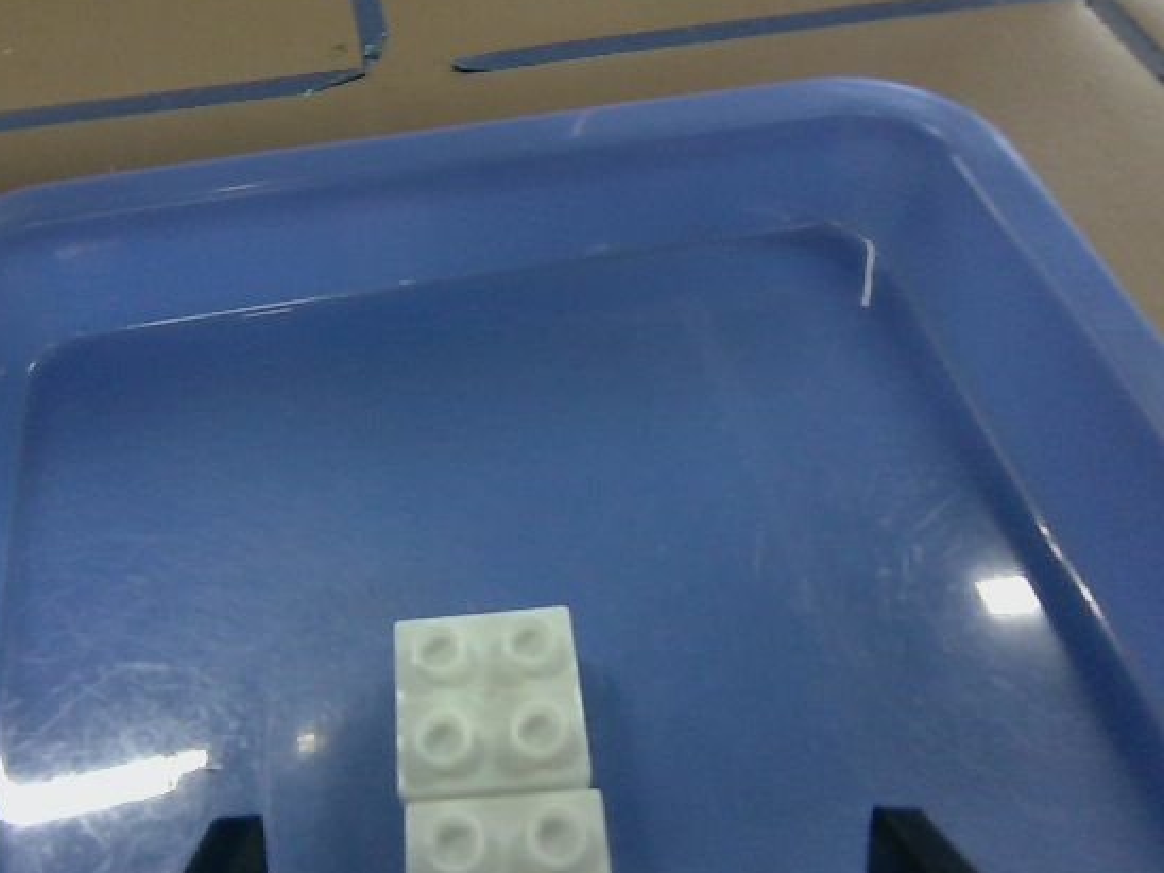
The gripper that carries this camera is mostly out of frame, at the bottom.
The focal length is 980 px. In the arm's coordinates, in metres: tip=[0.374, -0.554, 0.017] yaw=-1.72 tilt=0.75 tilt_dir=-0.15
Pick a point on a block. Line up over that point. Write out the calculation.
Block: pixel (487, 682)
Going straight down, the gripper lands at: (563, 842)
Offset right in the picture ≈ -0.012 m
Offset up in the picture ≈ 0.026 m
Picture right, in the arm's axes = (cos(yaw), sin(yaw)) = (cos(-1.72), sin(-1.72)) = (-0.149, -0.989)
Picture up, in the arm's axes = (-sin(yaw), cos(yaw)) = (0.989, -0.149)
Move = offset right × picture right + offset up × picture up = -0.012 × (-0.149, -0.989) + 0.026 × (0.989, -0.149) = (0.028, 0.008) m
New position = tip + move = (0.374, -0.554) + (0.028, 0.008) = (0.402, -0.546) m
Distance to move = √(0.028² + 0.008²) = 0.029 m
Lined up to begin with (within 0.02 m)? 0.029 ≥ 0.02, so no
